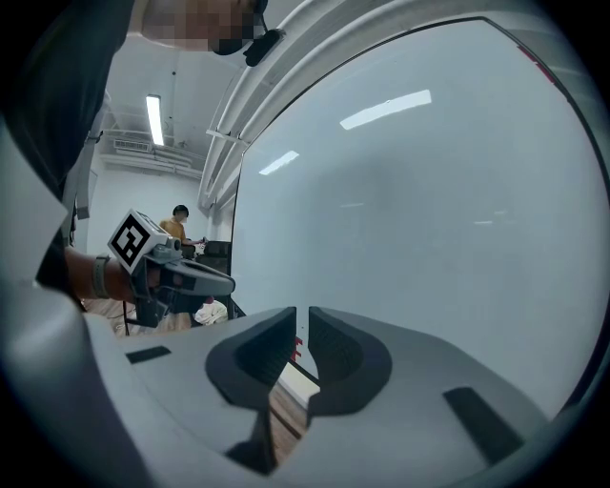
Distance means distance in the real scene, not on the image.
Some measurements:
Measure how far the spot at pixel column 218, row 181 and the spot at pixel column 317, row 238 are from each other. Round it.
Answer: 208 centimeters.
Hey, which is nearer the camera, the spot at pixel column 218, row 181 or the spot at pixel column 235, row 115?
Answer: The spot at pixel column 235, row 115.
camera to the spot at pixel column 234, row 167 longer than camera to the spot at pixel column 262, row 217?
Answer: Yep.
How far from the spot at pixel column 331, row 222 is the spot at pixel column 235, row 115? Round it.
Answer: 111 centimeters.
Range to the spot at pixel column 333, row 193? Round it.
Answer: 29 centimeters.
